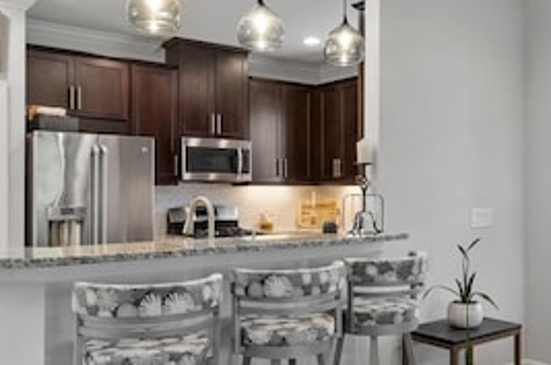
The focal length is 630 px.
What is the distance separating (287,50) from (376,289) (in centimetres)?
396

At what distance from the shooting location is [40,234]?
472 centimetres

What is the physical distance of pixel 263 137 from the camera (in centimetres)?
637

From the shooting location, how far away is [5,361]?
2.38 metres

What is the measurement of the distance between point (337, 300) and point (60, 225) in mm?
2800

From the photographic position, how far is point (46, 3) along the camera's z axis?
496 cm

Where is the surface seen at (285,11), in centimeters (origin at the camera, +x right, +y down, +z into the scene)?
(10, -136, 504)

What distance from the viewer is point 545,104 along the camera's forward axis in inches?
159

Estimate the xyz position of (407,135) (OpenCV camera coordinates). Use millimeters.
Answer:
(759, -269, 3515)

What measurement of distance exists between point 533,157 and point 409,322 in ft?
6.19

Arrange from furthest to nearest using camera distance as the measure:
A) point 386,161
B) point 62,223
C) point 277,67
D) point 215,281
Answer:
point 277,67
point 62,223
point 386,161
point 215,281

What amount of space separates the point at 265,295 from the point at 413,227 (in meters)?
1.32

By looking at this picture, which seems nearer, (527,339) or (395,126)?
(395,126)

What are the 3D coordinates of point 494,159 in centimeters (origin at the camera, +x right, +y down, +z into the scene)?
(143, -15, 397)

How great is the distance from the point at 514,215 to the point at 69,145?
10.6 feet

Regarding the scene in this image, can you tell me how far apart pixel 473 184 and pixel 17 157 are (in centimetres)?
321

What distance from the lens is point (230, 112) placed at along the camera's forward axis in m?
5.97

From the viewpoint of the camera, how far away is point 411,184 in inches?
139

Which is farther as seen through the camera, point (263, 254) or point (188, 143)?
point (188, 143)

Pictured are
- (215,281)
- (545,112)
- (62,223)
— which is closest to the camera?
(215,281)

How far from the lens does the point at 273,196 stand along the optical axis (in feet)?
22.1

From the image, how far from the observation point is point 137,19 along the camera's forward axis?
8.82ft

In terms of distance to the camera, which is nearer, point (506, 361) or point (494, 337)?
point (494, 337)
